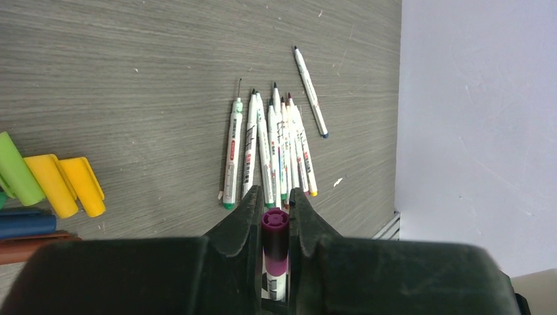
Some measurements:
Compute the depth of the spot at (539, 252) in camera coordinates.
Around 54.0 centimeters.

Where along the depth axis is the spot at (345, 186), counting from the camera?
Around 47.4 centimeters.

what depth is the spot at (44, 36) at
Around 16.4 centimeters.

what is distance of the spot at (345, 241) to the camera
Around 3.5 centimeters.

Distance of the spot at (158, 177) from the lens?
Around 22.5 centimeters.

